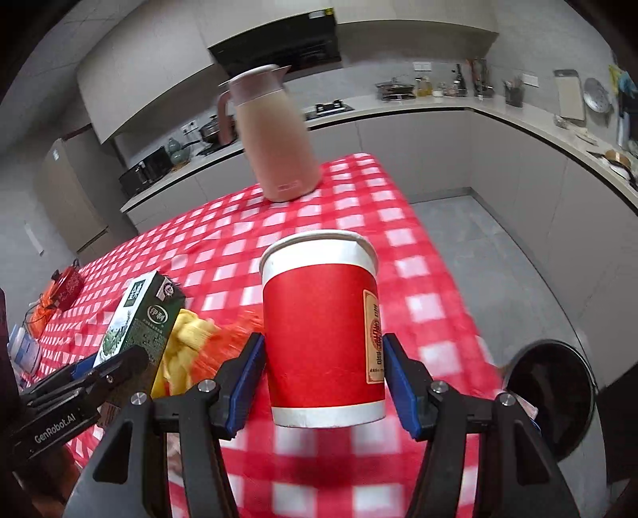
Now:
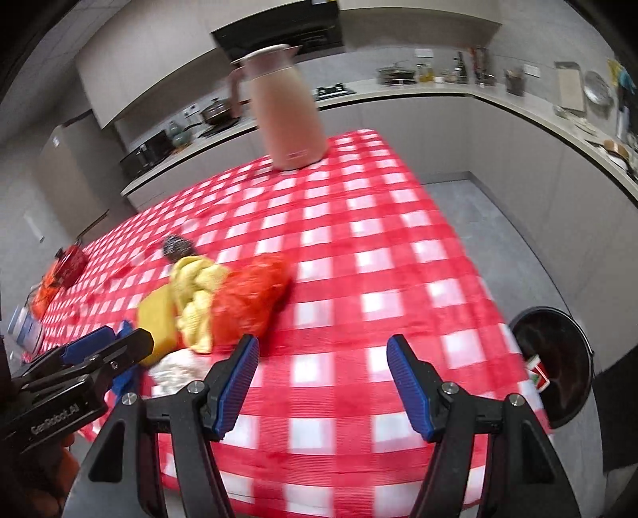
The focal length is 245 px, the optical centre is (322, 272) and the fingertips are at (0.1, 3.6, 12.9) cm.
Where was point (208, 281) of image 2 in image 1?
[191, 338]
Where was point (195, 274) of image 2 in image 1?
[178, 330]
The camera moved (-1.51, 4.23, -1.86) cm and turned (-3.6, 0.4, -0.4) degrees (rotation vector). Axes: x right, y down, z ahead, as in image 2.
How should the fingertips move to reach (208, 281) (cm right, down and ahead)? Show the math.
In image 1: (191, 338)
Lens distortion: too large to triangulate
Estimated depth ≈ 23.8 cm
Right of the camera ≈ -12.0 cm
Down from the camera ≈ 0.9 cm
Offset = (right, down, depth) - fingertips = (-12.0, 0.9, 23.8) - (0.1, 3.6, 12.9) = (-12.1, -2.7, 10.9) cm
Is that point where the fingertips would close? no
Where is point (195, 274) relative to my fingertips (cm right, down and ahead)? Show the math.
In image 1: (178, 330)
Lens distortion: too large to triangulate
Estimated depth ≈ 24.0 cm
Right of the camera ≈ -13.7 cm
Down from the camera ≈ 0.3 cm
Offset = (right, down, depth) - fingertips = (-13.7, 0.3, 24.0) - (0.1, 3.6, 12.9) = (-13.8, -3.3, 11.1) cm
Is that point where the fingertips would close? no
